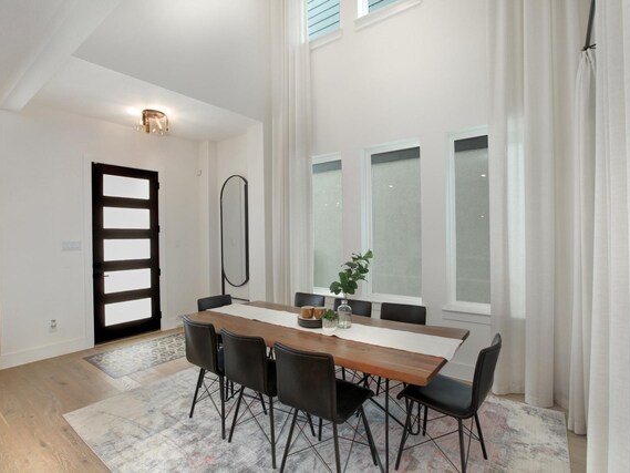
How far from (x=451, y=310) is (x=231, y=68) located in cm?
378

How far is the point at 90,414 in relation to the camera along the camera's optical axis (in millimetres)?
2640

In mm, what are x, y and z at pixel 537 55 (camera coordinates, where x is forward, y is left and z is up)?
(2702, -1851, 1498)

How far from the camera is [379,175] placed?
391 cm

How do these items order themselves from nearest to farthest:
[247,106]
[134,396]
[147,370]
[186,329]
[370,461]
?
1. [370,461]
2. [186,329]
3. [134,396]
4. [147,370]
5. [247,106]

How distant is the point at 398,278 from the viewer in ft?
12.5

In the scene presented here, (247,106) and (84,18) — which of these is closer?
(84,18)

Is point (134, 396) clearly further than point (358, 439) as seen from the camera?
Yes

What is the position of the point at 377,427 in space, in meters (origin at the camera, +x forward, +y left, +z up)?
(2.41, -0.46, -1.40)

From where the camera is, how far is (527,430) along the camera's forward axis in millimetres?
2341

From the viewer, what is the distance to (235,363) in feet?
6.99

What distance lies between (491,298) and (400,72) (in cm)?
253

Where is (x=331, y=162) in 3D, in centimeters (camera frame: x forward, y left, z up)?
(430, -22, 97)

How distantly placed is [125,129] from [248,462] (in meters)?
4.44

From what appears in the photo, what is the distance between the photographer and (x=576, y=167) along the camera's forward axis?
8.36 feet

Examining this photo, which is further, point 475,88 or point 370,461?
point 475,88

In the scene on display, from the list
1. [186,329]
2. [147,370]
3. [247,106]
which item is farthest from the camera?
[247,106]

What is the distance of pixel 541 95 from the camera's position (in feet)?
8.82

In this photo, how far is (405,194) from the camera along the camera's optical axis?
372 cm

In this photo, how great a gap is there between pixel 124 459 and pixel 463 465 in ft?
6.78

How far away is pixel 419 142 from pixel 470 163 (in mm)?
571

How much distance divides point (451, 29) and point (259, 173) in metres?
2.74

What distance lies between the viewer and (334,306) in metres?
3.19
